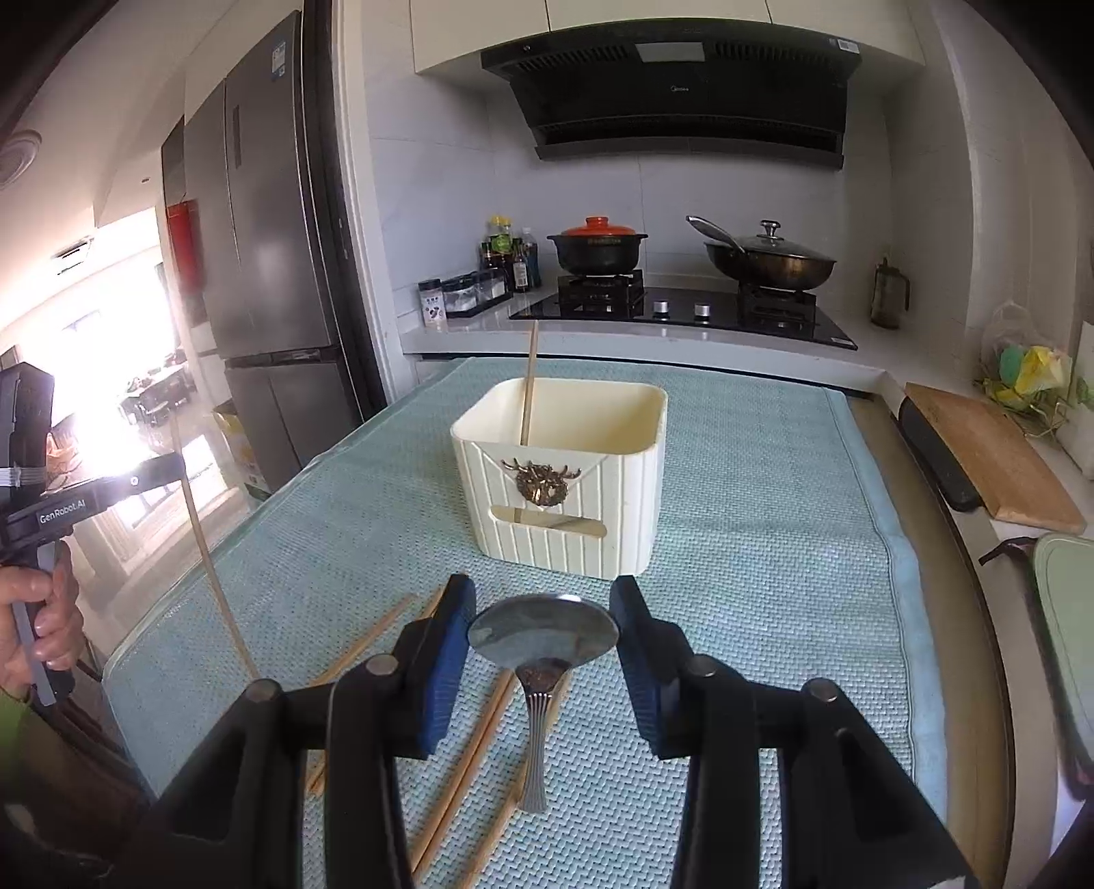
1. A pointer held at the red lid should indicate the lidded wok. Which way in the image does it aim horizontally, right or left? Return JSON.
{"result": "right"}
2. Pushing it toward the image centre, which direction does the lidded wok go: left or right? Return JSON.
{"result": "left"}
